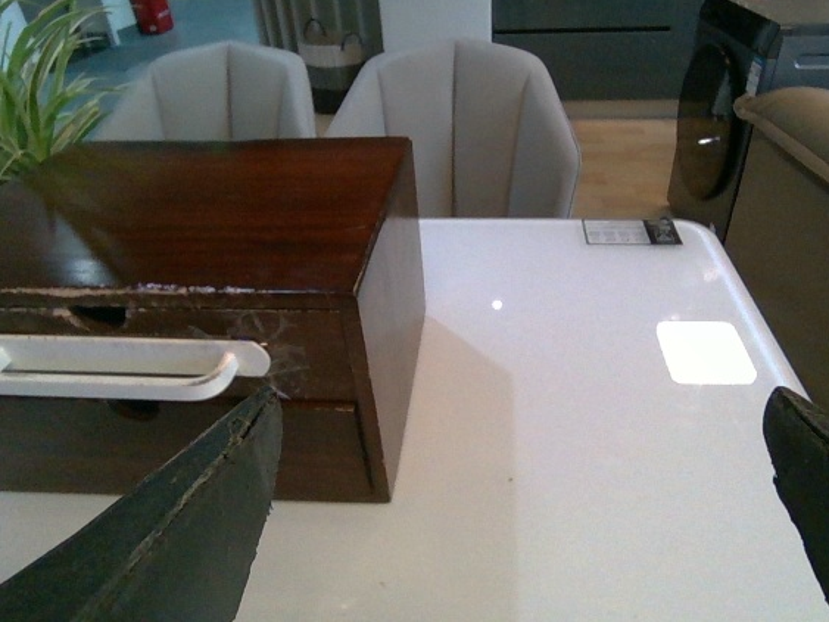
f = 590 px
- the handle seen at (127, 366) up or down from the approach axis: down
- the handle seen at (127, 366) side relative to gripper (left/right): left
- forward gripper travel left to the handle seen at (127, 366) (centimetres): 22
